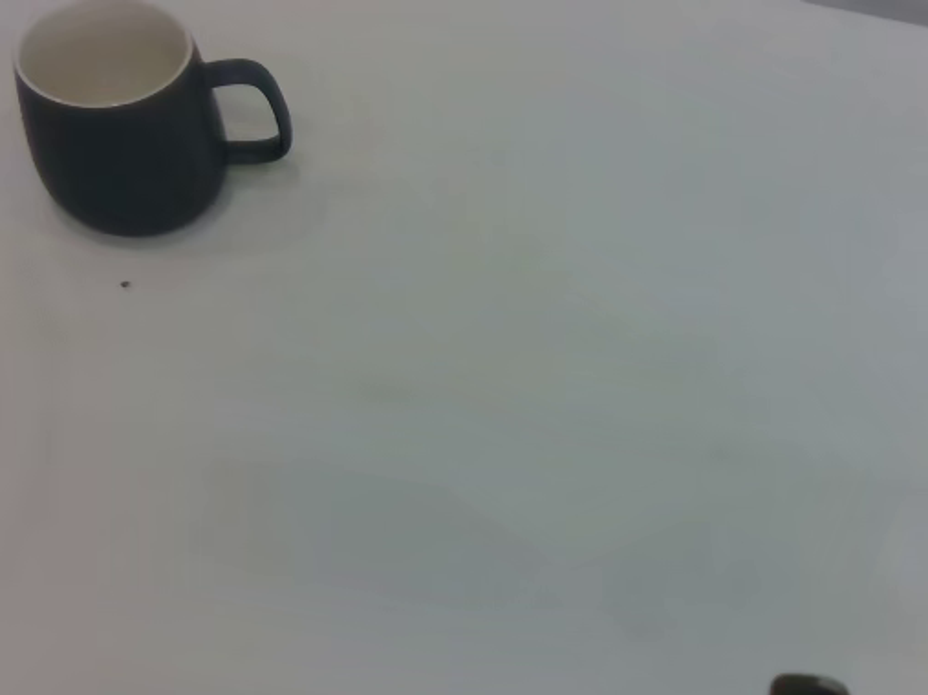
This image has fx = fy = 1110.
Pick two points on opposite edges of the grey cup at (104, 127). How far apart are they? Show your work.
True size ≈ 10.2 cm
Edges: (38, 176), (201, 58)
Apparent size = √((201 − 38)² + (176 − 58)²) = 201 px
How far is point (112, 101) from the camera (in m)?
0.515
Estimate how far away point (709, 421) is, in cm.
54.3
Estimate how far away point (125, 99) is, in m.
0.516
